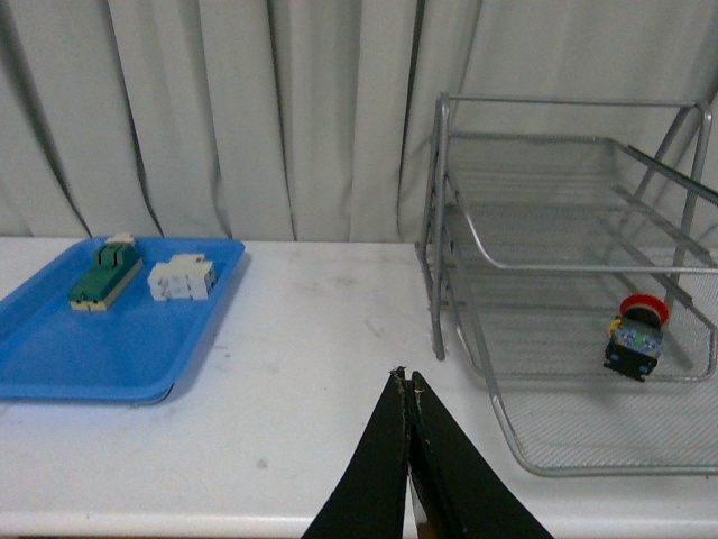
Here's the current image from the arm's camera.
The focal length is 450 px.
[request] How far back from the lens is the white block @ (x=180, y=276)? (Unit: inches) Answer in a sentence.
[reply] In camera coordinates, the white block @ (x=180, y=276) has a depth of 23.3 inches.
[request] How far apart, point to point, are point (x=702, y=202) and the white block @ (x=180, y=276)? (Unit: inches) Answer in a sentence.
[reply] A string stretched from point (x=702, y=202) to the white block @ (x=180, y=276) would measure 24.4 inches.
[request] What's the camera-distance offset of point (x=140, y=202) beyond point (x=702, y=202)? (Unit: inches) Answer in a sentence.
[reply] How much farther point (x=140, y=202) is than point (x=702, y=202) from the camera: 8.6 inches.
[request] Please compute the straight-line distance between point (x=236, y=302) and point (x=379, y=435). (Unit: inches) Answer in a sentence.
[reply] Taking depth into account, point (x=236, y=302) and point (x=379, y=435) are 21.6 inches apart.
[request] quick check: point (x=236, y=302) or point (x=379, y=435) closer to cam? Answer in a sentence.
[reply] Between point (x=236, y=302) and point (x=379, y=435), the one that comes first in depth is point (x=379, y=435).
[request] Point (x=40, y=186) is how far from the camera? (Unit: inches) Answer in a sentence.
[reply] The z-distance from the camera to point (x=40, y=186) is 26.4 inches.
